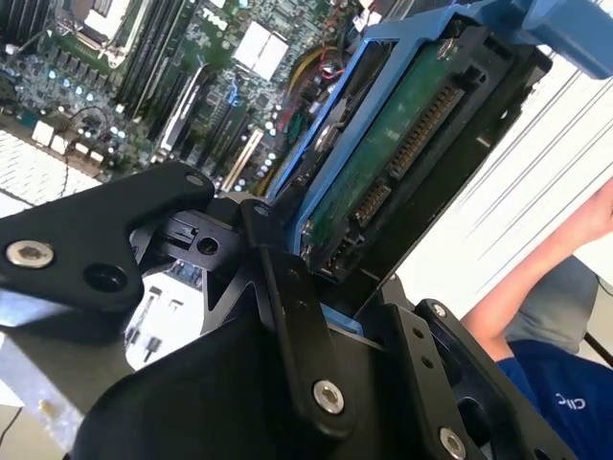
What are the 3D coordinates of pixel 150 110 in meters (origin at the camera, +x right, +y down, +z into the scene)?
(-0.174, -0.132, 0.427)

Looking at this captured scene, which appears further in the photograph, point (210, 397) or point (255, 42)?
point (255, 42)

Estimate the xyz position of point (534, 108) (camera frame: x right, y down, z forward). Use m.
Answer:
(0.280, -0.144, 0.456)

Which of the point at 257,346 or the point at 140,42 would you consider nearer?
the point at 257,346

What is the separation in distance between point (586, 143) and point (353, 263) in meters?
0.512

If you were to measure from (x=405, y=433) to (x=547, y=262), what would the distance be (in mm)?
684

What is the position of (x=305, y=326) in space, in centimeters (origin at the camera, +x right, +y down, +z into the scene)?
(0.0, 2.1, 8.1)

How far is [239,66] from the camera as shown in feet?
1.312

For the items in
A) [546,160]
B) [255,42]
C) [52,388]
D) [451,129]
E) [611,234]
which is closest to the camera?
[52,388]

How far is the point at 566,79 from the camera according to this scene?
440mm

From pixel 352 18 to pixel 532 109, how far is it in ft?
0.848

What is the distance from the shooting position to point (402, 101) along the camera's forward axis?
4.46 inches

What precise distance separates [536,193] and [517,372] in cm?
39.5

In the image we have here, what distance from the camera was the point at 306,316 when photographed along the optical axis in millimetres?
84

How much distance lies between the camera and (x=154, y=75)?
408 mm

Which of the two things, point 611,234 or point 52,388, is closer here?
point 52,388

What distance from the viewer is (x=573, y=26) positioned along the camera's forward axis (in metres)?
0.080

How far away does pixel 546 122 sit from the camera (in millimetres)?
464

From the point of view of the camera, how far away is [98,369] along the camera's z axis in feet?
0.216

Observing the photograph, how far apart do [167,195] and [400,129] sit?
0.067m

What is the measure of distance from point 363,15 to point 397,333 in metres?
0.331

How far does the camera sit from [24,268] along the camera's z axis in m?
0.065

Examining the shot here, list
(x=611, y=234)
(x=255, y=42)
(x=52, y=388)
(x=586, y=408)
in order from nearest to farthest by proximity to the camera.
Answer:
1. (x=52, y=388)
2. (x=255, y=42)
3. (x=611, y=234)
4. (x=586, y=408)
